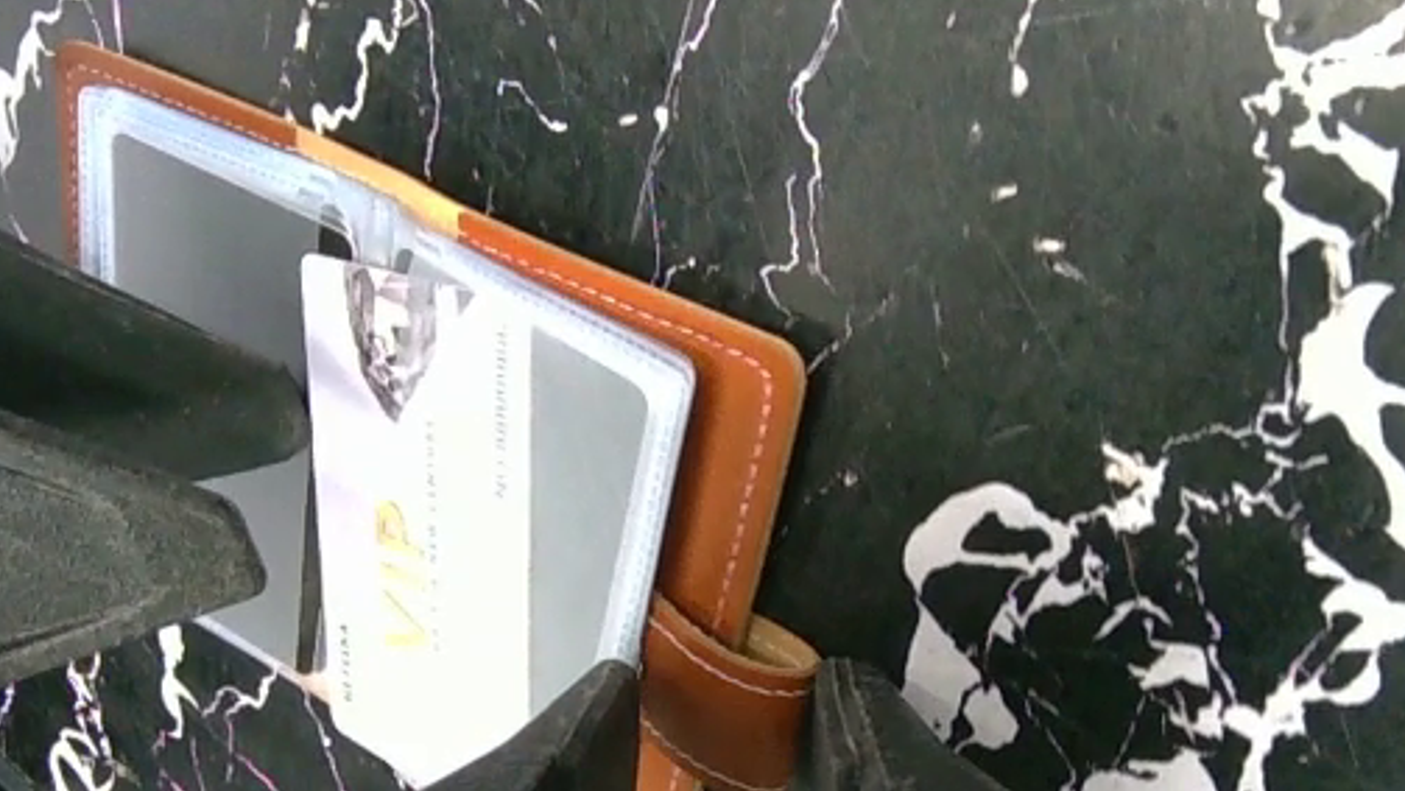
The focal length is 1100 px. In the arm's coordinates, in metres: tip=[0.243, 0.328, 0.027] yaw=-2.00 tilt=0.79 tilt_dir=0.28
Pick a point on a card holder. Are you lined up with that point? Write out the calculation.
Card holder: pixel (730, 677)
Where the gripper would land if lowered vertically: (724, 679)
Error right in the image ≈ 0.002 m
Error up in the image ≈ 0.001 m
Image right, in the arm's axes = (cos(yaw), sin(yaw)) = (cos(-2.00), sin(-2.00)) = (-0.416, -0.909)
Image up, in the arm's axes = (-sin(yaw), cos(yaw)) = (0.909, -0.416)
Move = error right × image right + error up × image up = 0.002 × (-0.416, -0.909) + 0.001 × (0.909, -0.416) = (0.000, -0.002) m
Target = tip + move = (0.243, 0.328) + (0.000, -0.002) = (0.243, 0.326) m
Distance to move = √(0.000² + (-0.002)²) = 0.002 m
Lined up (within 0.02 m)? 0.002 < 0.02, so yes
